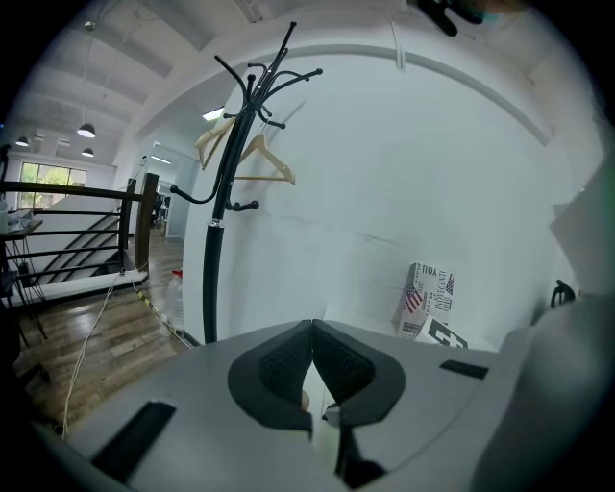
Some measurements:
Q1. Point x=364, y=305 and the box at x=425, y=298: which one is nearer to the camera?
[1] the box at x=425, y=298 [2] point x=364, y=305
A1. [1] the box at x=425, y=298

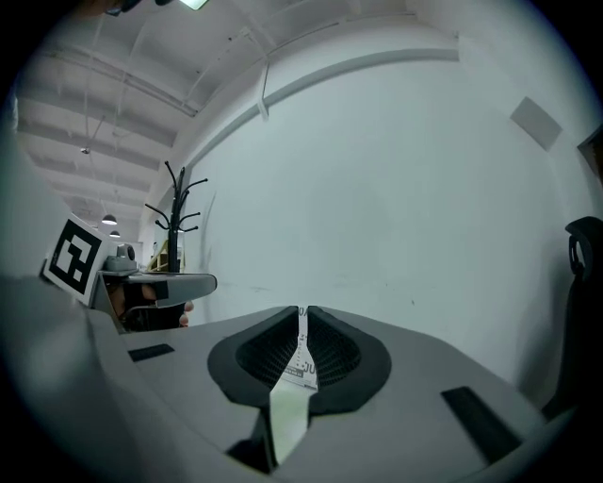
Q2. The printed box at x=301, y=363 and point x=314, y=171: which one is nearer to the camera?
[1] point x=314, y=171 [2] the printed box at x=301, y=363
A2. [2] the printed box at x=301, y=363

